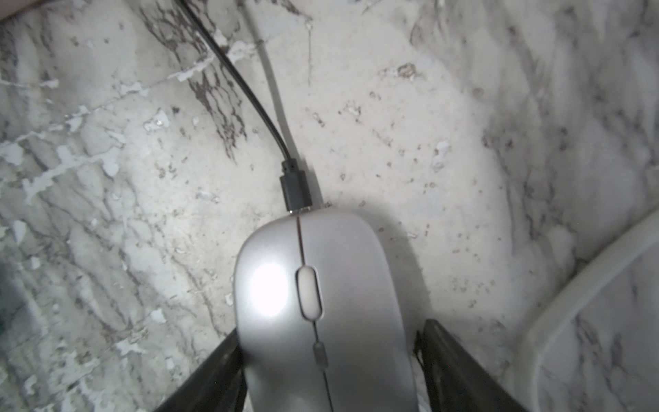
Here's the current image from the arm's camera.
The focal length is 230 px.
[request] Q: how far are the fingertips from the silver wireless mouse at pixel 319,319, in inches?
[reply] 1.1 inches
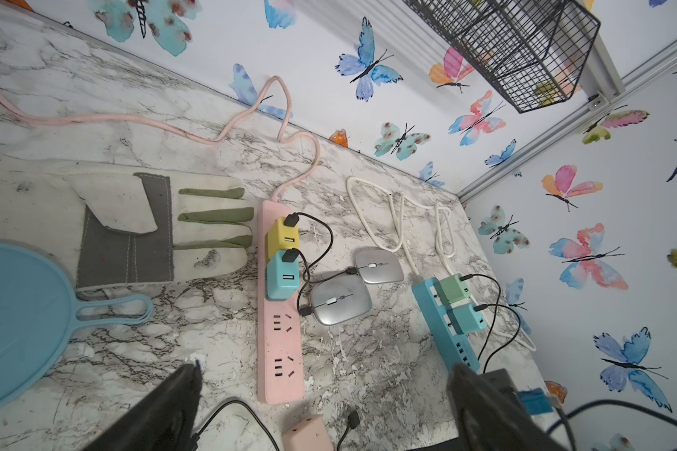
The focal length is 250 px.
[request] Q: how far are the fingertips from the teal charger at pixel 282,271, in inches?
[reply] 6.8 inches
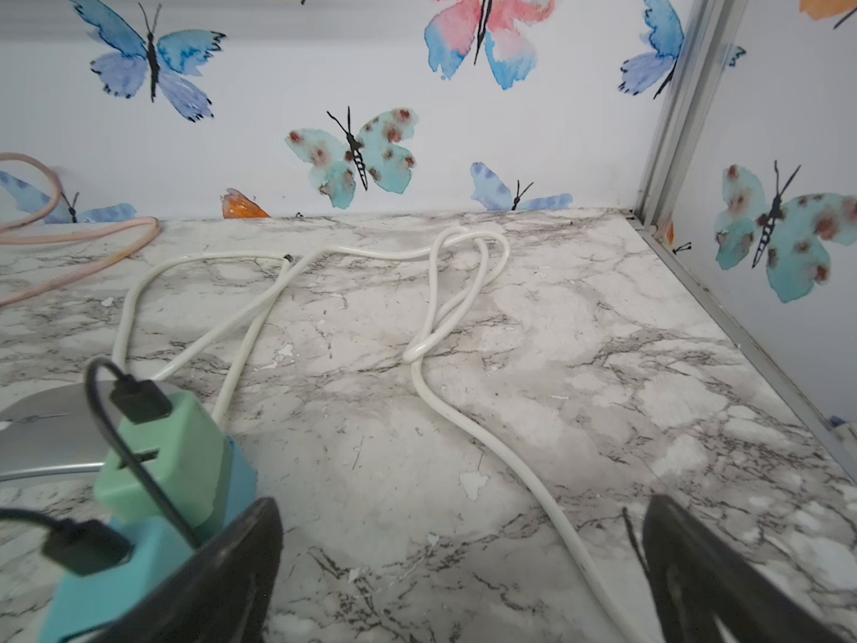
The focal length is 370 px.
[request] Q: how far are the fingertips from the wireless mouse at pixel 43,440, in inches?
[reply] 9.6 inches
